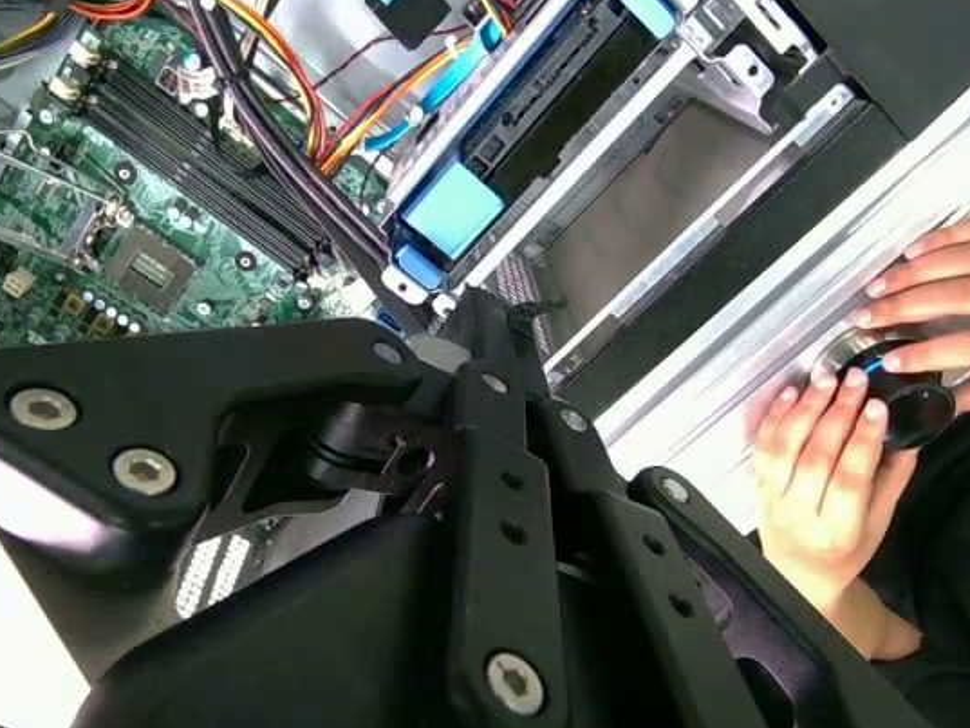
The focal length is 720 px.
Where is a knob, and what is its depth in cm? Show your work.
Location: (920, 405)
Opposite edges: (844, 334), (940, 432)
Size in pixels = sqrt((940 - 844)^2 + (432 - 334)^2) = 137 px
Physical size ≈ 7.6 cm
Depth = focal length * physical size / size in pixels = 720 * 7.6 / 137 = 39.9 cm
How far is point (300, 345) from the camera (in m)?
0.103
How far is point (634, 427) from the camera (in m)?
0.471
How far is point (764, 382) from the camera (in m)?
0.453
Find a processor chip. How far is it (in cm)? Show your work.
Location: (145, 264)
Opposite edges: (118, 246), (183, 292)
Size in pixels = sqrt((183 - 118)^2 + (292 - 246)^2) = 80 px
Physical size ≈ 4.1 cm
Depth = focal length * physical size / size in pixels = 720 * 4.1 / 80 = 36.9 cm
